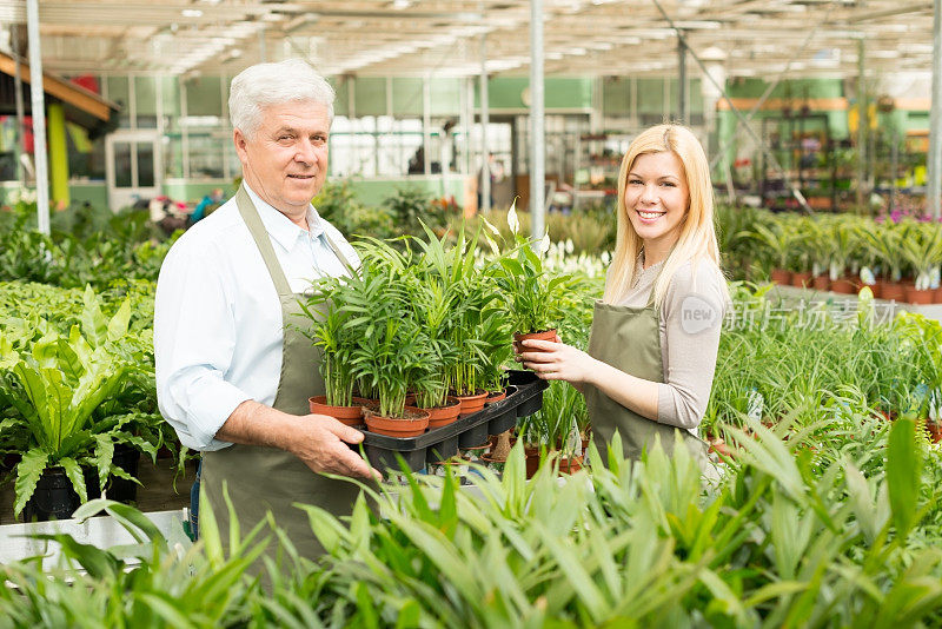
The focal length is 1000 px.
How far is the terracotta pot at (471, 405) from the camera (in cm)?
207.8
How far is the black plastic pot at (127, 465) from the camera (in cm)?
330.9
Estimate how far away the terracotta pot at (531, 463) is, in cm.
317.0
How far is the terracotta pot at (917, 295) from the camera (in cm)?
634.8
